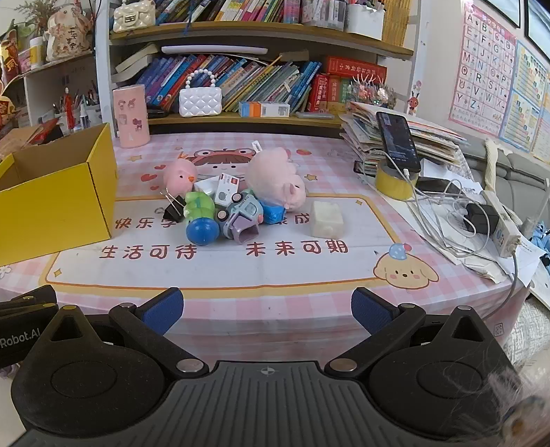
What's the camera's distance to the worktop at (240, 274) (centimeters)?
In camera coordinates, the worktop at (240, 274) has a depth of 29.1 centimetres.

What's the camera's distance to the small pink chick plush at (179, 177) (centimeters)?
In camera coordinates, the small pink chick plush at (179, 177) has a depth of 38.4 centimetres.

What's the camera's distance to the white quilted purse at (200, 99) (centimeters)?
In camera coordinates, the white quilted purse at (200, 99) has a depth of 66.1 centimetres.

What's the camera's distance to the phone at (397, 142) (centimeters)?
In camera coordinates, the phone at (397, 142) has a depth of 47.9 centimetres.

